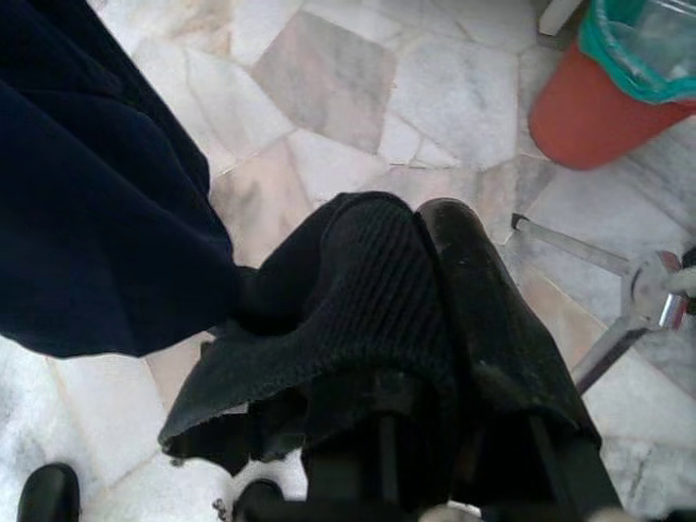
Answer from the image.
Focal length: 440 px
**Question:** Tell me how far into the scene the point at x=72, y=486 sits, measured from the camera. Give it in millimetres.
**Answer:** About 580 mm.

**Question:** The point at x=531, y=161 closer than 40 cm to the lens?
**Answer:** No.

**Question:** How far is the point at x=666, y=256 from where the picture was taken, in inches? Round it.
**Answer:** About 16 in.

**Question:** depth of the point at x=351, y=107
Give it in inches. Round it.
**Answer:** About 33 in.

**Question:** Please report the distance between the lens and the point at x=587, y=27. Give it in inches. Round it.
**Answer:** About 25 in.

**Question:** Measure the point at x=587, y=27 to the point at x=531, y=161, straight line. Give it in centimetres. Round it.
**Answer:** About 25 cm.

